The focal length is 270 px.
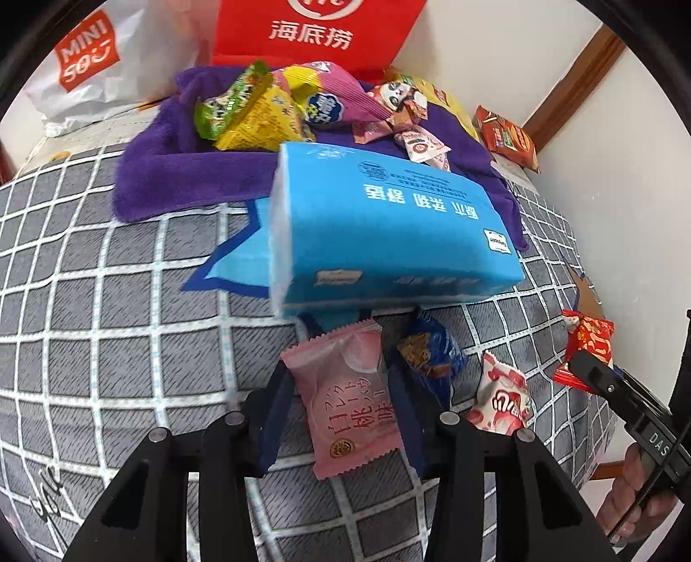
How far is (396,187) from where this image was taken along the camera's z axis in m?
0.128

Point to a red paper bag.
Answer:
(311, 30)

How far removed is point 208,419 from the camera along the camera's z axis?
0.109 meters

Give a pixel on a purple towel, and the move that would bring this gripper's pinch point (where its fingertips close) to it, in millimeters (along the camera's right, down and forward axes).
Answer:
(172,182), offset (-104, -108, -3)

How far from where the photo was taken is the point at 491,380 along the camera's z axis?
158 mm

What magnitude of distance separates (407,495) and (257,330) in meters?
0.126

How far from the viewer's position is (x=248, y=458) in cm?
6.1

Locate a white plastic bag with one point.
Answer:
(87, 65)

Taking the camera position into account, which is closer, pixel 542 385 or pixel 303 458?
pixel 303 458

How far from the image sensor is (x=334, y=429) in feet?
0.347

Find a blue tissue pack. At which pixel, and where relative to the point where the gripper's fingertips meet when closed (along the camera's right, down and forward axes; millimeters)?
[388, 233], offset (22, -65, -15)

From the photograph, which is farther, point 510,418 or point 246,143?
point 246,143

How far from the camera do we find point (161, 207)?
0.138 meters

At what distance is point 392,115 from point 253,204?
16.7 centimetres

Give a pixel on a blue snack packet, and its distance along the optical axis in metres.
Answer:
(432, 350), 0.147 metres

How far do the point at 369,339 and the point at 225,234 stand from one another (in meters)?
0.108

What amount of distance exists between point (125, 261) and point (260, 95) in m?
0.147

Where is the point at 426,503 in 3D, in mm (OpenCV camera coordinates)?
(51, 119, 117)

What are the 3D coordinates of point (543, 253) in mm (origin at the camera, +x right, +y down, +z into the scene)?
(275, -65, 281)

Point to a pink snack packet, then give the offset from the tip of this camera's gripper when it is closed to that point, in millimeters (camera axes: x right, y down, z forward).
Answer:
[354, 407], offset (6, 12, -21)

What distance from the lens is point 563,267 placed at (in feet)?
0.965

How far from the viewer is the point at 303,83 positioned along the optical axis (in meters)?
0.167

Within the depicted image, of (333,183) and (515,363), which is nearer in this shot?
(333,183)
